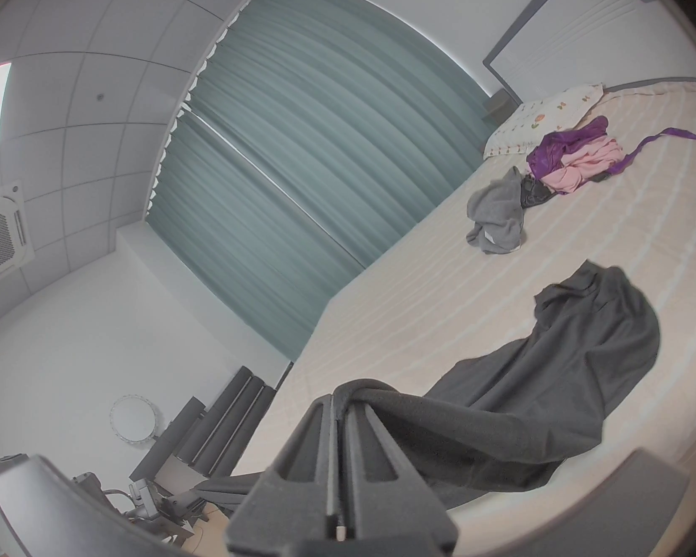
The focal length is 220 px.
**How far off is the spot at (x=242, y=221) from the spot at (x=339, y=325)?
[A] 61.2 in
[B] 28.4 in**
A

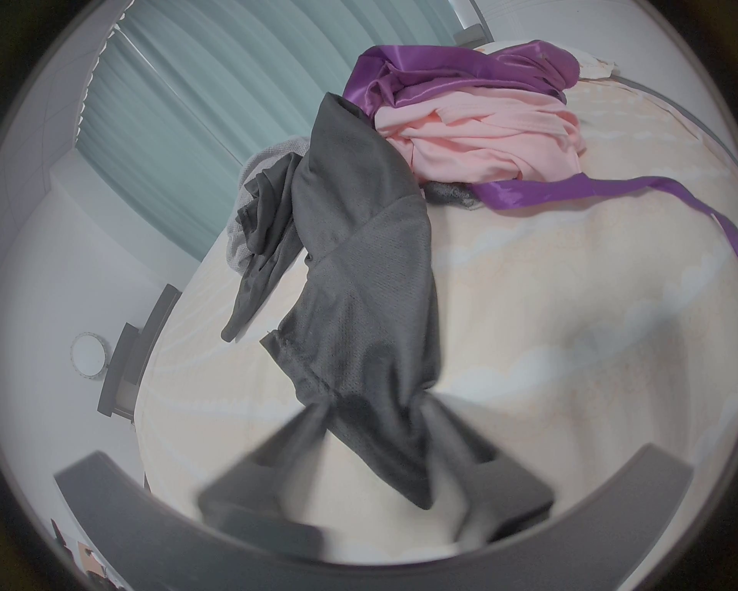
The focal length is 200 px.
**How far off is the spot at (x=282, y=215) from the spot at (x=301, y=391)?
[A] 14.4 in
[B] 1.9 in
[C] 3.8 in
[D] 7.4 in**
D

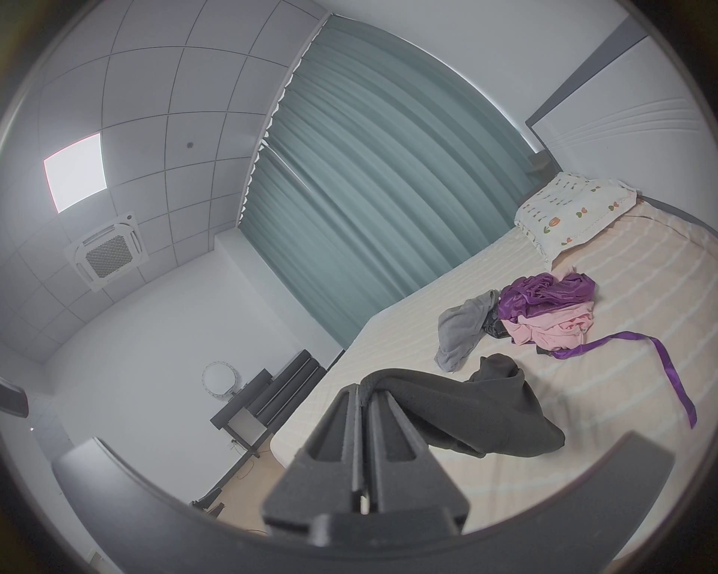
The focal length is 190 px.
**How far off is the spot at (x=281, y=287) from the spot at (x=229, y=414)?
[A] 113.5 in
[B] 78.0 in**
B

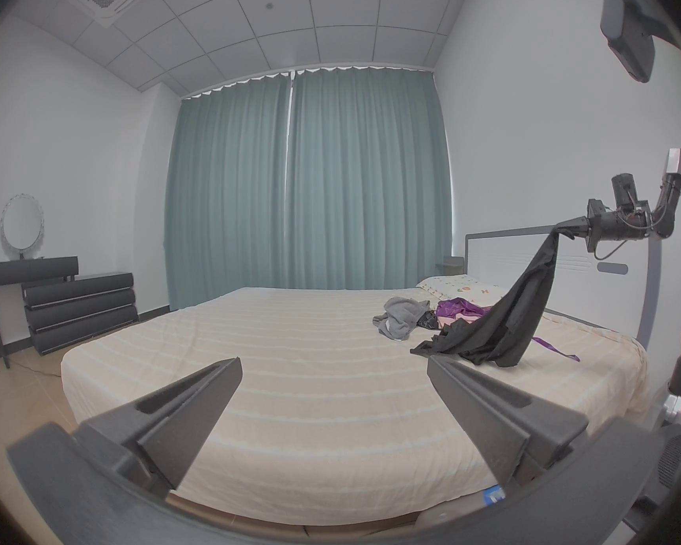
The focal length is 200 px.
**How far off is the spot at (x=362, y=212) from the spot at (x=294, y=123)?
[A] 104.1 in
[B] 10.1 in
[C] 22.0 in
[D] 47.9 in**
D

